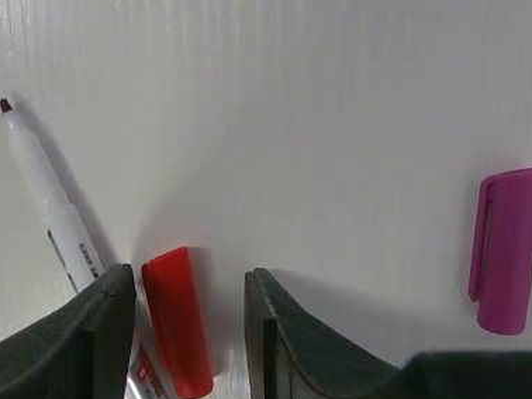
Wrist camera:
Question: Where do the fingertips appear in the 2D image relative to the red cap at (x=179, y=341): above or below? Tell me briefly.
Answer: The fingertips appear above the red cap at (x=179, y=341) in the 2D image.

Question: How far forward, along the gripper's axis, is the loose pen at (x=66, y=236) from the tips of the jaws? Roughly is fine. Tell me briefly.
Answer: I'd say 1 cm.

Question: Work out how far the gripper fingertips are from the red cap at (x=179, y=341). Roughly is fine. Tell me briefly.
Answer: It's 2 cm.

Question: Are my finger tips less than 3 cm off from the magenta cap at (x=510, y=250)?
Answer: No

